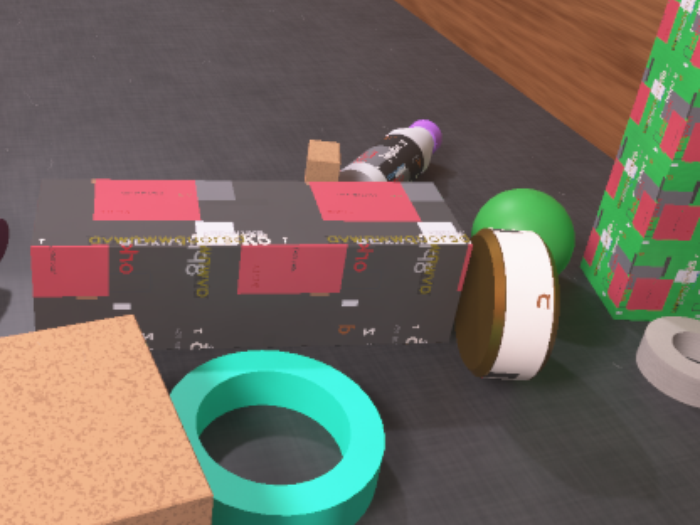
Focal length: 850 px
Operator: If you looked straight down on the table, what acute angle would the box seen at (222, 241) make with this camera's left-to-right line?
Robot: 13°
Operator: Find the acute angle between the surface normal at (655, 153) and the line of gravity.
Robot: 90°
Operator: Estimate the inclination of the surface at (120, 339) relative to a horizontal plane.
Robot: 0°
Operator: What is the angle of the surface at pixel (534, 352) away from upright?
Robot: 0°
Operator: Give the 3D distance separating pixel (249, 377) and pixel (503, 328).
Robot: 14 centimeters
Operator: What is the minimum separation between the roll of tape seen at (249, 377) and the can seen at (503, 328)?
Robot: 7 centimeters
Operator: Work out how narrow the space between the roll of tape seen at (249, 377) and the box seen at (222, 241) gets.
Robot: 3 centimeters
